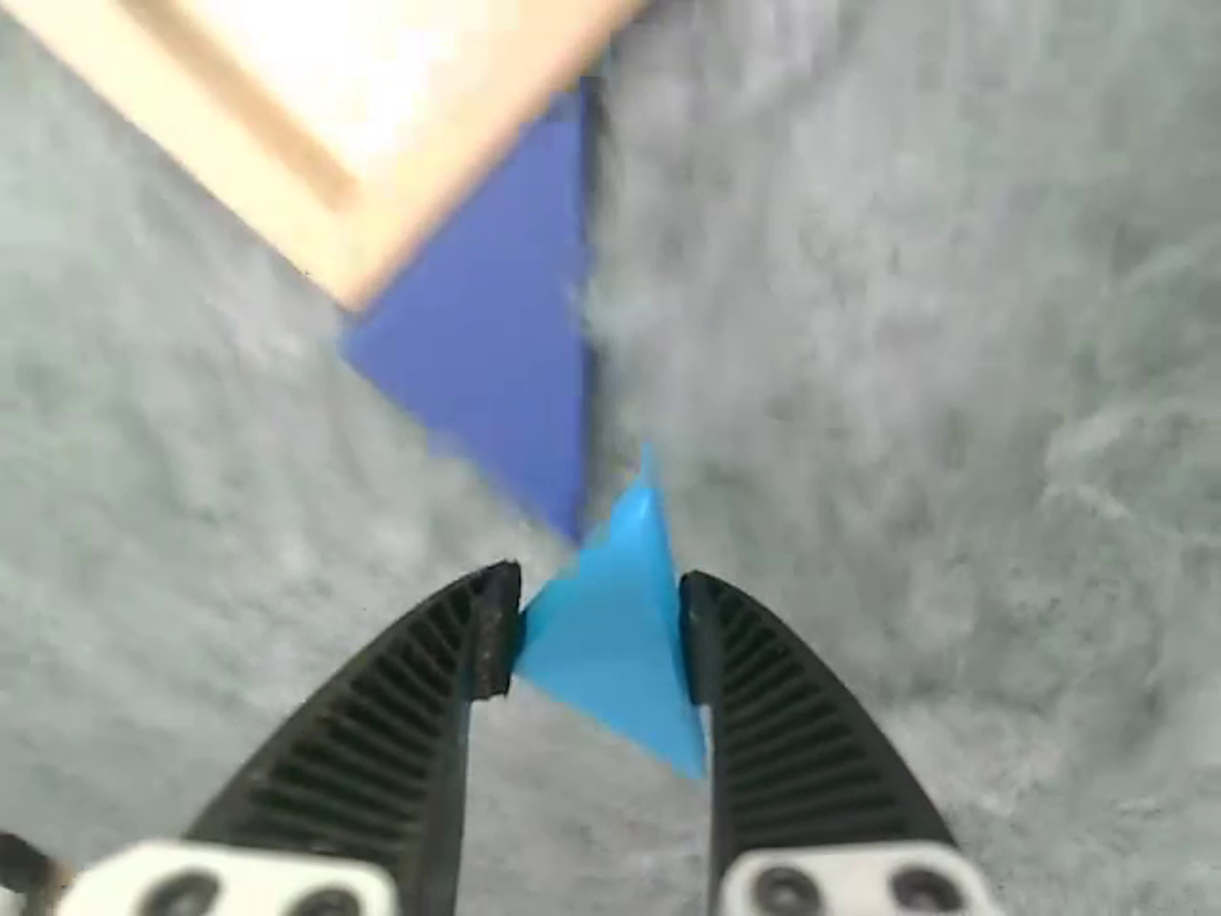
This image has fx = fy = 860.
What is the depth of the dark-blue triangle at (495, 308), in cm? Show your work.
True span ≈ 3.0 cm
Opposite edges: (367, 307), (581, 309)
Span in pixels = √((581 - 367)² + (309 - 307)²) = 214 px
Depth = focal length × true span / span in pixels = 860 × 3.0 / 214 = 12.1 cm
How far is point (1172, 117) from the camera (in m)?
0.118
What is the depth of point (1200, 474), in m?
0.142
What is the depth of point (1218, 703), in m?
0.162
